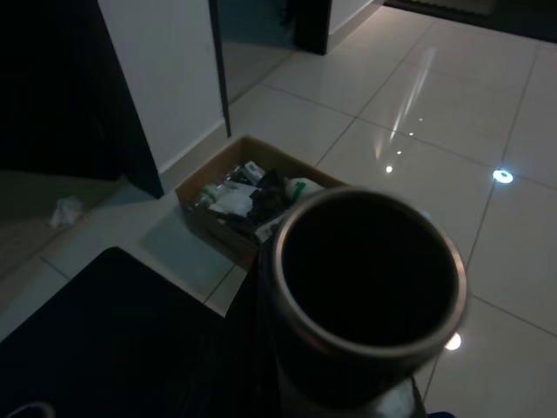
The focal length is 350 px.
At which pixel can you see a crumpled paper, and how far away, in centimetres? [65, 210], 84.9 centimeters
